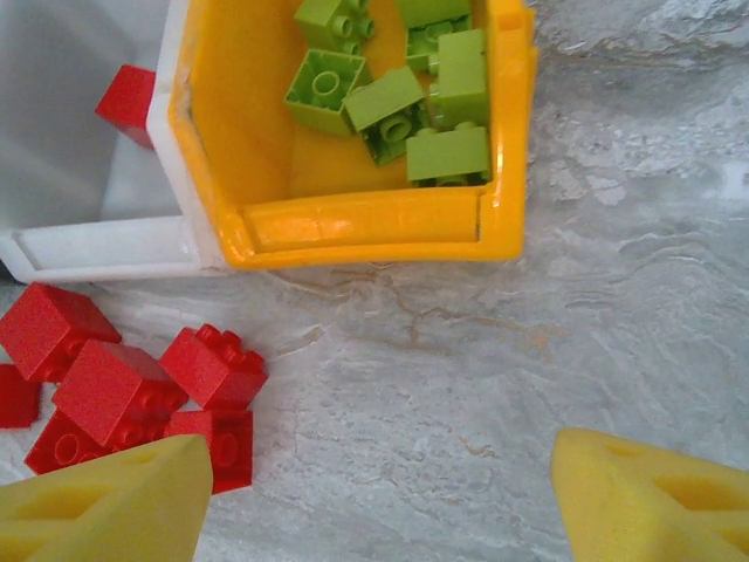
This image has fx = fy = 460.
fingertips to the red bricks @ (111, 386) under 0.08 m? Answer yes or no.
No.

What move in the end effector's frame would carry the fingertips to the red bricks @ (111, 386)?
Left: 0.114 m / down: 0.051 m / forward: 0.087 m.

